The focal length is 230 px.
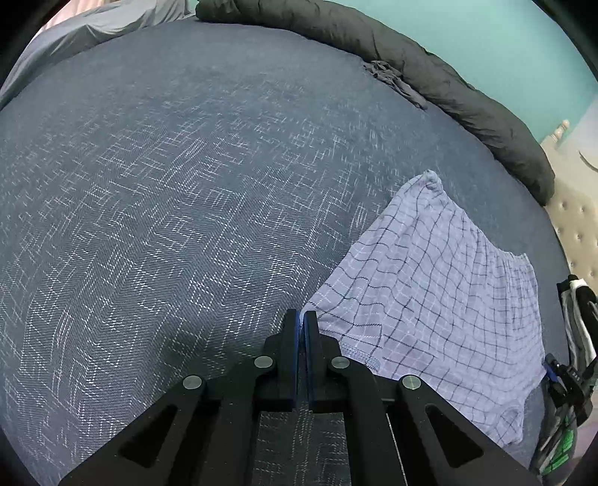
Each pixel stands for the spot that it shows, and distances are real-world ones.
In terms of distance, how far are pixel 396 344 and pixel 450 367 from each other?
0.062 metres

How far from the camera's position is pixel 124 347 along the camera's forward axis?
7.7cm

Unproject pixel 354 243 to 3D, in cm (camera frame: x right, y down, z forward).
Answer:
(3.7, -0.7, 15.1)

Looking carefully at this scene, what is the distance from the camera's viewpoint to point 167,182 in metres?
0.123

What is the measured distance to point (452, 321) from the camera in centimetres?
15.2

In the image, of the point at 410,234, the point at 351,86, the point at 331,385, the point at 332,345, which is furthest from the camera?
the point at 351,86

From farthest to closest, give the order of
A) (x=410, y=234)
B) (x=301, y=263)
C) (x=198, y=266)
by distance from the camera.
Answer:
(x=410, y=234) > (x=301, y=263) > (x=198, y=266)

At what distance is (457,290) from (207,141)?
24.3cm

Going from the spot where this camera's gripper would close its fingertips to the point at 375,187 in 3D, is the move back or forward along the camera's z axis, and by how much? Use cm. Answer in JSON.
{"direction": "forward", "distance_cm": 5.7}

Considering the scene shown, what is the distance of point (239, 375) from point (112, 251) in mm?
94

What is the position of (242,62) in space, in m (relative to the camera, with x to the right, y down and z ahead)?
(-0.090, -0.299, 0.257)

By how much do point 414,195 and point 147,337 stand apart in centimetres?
23.5

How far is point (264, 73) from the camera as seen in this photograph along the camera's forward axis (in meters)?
0.249

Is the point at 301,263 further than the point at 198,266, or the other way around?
the point at 301,263

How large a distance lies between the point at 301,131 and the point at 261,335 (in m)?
0.178

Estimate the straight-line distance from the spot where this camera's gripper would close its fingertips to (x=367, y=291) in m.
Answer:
0.045

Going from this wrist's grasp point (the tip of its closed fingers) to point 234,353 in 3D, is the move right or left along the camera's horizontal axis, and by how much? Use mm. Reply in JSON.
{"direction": "left", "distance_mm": 30}

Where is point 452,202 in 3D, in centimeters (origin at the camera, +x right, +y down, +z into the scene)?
(18.1, -6.2, 22.5)

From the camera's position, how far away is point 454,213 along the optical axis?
217mm

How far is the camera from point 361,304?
13.2 centimetres

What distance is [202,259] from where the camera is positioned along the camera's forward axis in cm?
11.2

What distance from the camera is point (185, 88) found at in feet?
0.593

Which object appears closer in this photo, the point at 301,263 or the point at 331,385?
the point at 331,385

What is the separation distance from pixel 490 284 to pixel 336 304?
0.672 ft

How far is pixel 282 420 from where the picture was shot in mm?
88

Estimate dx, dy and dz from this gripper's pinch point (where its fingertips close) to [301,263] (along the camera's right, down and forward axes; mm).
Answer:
(1, -30, 1)

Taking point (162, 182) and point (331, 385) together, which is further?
point (162, 182)
